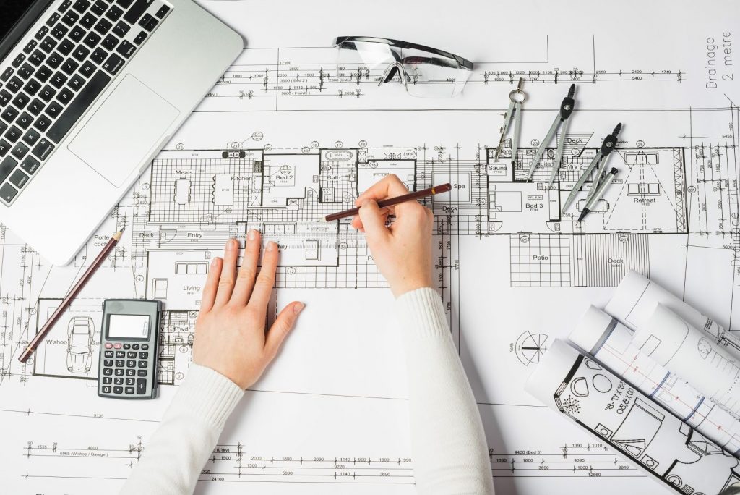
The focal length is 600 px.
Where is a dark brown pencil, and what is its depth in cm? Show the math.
Pixel: (71, 296)
Opposite edges: (21, 361), (121, 230)
Size in the image = sqrt((121 - 21)^2 + (361 - 230)^2) = 165 px
True size: about 17.4 cm
Distance = focal length * true size / size in the image = 600 * 17.4 / 165 = 63.3 cm
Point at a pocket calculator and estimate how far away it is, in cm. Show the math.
Pixel: (128, 349)
Opposite edges: (125, 398), (132, 299)
Size in the image = sqrt((132 - 125)^2 + (398 - 299)^2) = 99 px
True size: about 10.2 cm
Distance = focal length * true size / size in the image = 600 * 10.2 / 99 = 61.8 cm
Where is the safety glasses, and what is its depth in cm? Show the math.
Pixel: (402, 66)
Opposite edges: (337, 53), (467, 79)
Size in the image = sqrt((467 - 337)^2 + (79 - 53)^2) = 133 px
True size: about 14.0 cm
Distance = focal length * true size / size in the image = 600 * 14.0 / 133 = 63.2 cm
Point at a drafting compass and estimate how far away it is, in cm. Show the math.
Pixel: (551, 132)
Opposite edges: (530, 180), (575, 85)
Size in the image = sqrt((575 - 530)^2 + (180 - 85)^2) = 105 px
True size: about 11.1 cm
Distance = focal length * true size / size in the image = 600 * 11.1 / 105 = 63.4 cm
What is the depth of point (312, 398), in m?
0.609
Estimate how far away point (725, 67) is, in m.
0.643
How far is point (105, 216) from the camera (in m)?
0.637
